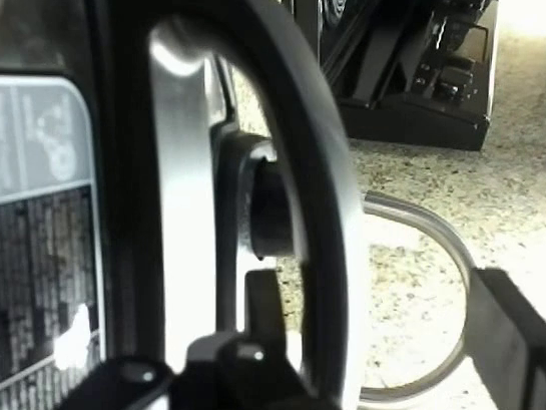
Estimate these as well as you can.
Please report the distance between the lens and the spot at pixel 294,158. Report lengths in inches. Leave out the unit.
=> 5.9
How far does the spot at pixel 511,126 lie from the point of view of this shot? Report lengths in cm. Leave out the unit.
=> 137.1
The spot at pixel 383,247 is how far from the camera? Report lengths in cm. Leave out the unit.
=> 102.9
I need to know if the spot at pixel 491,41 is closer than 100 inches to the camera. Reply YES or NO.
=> YES
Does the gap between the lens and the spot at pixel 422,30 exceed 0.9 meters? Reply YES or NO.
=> YES
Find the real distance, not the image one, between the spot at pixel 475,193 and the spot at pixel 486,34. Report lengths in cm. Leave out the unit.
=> 50.1
